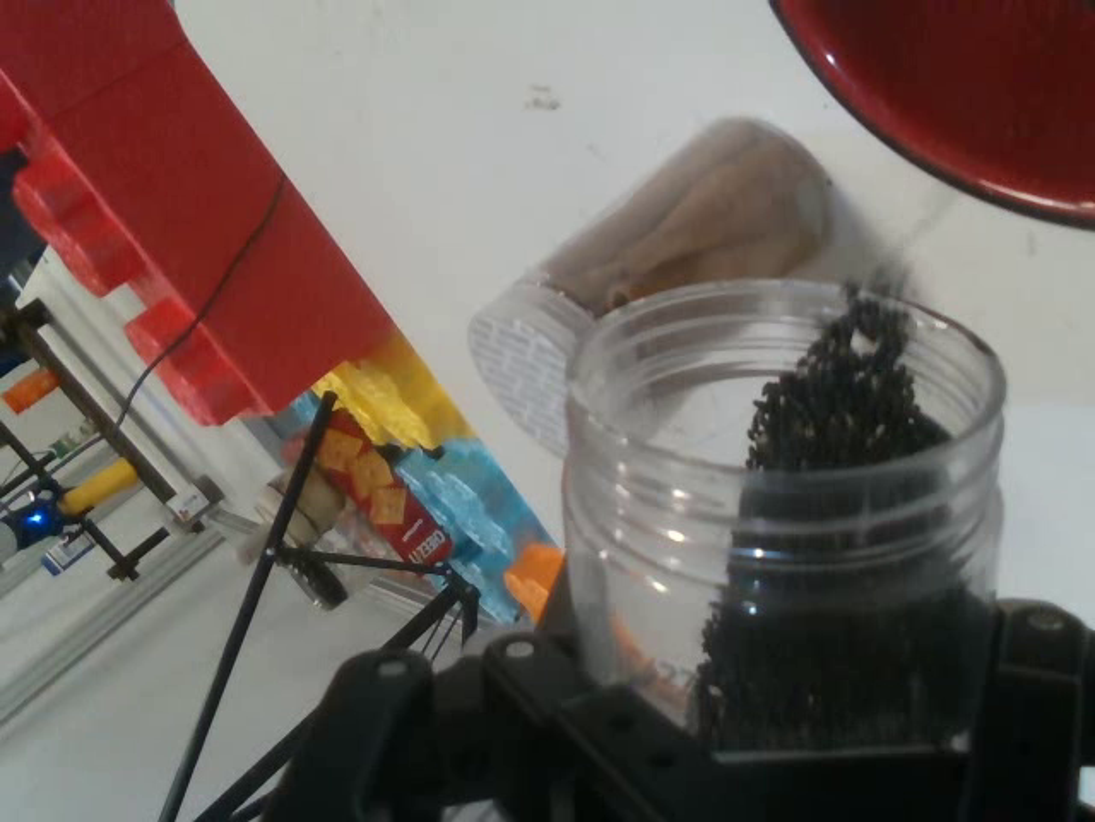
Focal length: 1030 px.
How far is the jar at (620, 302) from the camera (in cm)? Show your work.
Real size ≈ 13.0 cm
Edges: (499, 399), (808, 152)
Apparent size = sqrt((808 - 499)^2 + (399 - 152)^2) = 396 px
Distance from the camera = focal length * real size / apparent size = 1030 * 13.0 / 396 = 33.8 cm
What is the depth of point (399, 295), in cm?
66.4
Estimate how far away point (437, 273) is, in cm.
60.3
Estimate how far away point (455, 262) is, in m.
0.576
